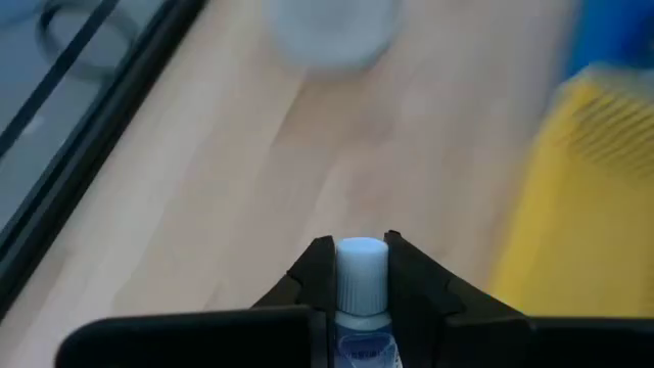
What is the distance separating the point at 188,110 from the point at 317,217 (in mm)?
130

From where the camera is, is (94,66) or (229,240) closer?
(229,240)

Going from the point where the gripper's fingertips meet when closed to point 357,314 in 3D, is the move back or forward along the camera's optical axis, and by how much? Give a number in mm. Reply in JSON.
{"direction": "back", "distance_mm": 21}

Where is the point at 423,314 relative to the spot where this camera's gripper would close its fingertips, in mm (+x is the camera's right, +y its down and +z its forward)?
(9, 7, -42)

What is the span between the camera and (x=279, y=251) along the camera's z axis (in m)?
0.217

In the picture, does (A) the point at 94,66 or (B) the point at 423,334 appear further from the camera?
(A) the point at 94,66

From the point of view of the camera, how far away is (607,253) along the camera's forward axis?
20.5 centimetres

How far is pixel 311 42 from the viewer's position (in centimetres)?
23.4

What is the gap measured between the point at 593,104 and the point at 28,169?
37.2 centimetres

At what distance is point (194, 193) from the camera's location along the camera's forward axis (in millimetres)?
231

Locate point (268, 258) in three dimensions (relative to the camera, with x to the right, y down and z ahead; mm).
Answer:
(-40, 46, 216)

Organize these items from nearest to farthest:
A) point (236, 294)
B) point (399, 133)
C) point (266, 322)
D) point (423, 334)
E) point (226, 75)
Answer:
point (266, 322) < point (423, 334) < point (236, 294) < point (399, 133) < point (226, 75)

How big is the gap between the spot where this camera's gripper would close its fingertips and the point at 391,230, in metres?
0.111

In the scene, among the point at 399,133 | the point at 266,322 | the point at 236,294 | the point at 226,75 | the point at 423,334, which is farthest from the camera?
the point at 226,75

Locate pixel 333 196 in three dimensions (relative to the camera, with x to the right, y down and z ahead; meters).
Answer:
(0.003, 0.006, 0.226)

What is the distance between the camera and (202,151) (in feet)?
0.790

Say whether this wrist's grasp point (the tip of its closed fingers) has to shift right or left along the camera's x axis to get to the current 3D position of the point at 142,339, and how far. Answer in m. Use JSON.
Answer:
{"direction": "left", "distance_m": 0.031}

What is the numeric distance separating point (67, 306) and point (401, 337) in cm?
23.2

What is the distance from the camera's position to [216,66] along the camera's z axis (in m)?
0.262

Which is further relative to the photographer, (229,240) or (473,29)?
(473,29)

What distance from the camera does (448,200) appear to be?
0.726 ft

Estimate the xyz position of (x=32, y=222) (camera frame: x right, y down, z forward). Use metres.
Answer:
(-0.195, 0.023, 0.215)

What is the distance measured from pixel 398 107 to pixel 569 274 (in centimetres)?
15.5

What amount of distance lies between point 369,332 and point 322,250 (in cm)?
2.5

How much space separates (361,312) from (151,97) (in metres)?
0.246

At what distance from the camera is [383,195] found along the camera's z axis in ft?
0.737

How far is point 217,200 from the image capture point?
0.229m
